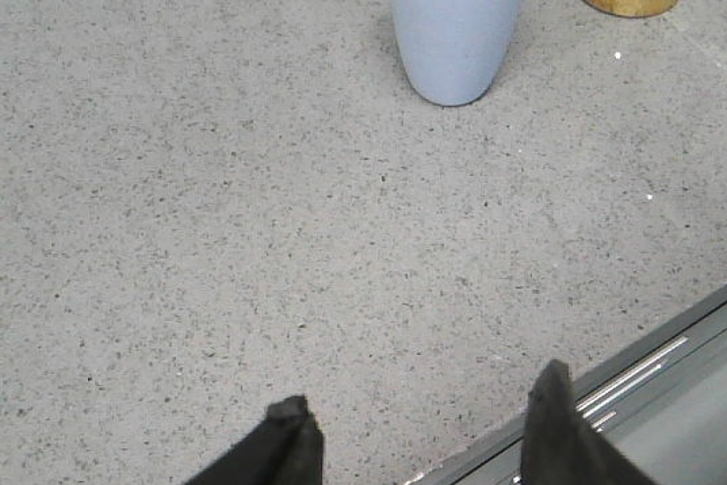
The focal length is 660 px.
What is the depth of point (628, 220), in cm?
38.2
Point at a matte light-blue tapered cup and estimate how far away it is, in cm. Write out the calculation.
Pixel: (452, 41)
Opposite edges: (400, 52), (505, 52)
Apparent span = 505 - 400 = 105 px
True span ≈ 6.1 cm
Distance = focal length · true span / apparent span = 660 · 6.1 / 105 = 38.3 cm
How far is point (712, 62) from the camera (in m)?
0.439
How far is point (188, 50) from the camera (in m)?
0.432
